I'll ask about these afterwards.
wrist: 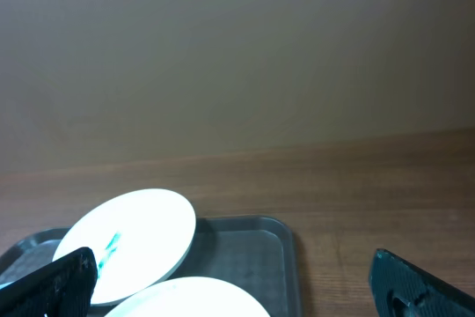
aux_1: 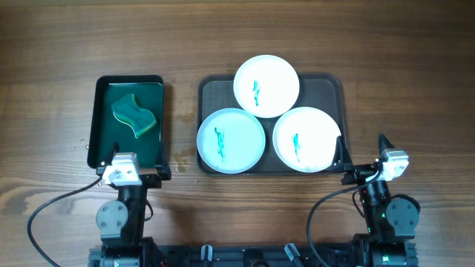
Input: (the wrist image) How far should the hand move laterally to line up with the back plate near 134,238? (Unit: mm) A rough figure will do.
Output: left 137 mm
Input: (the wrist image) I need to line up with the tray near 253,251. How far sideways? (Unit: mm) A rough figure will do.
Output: right 24 mm
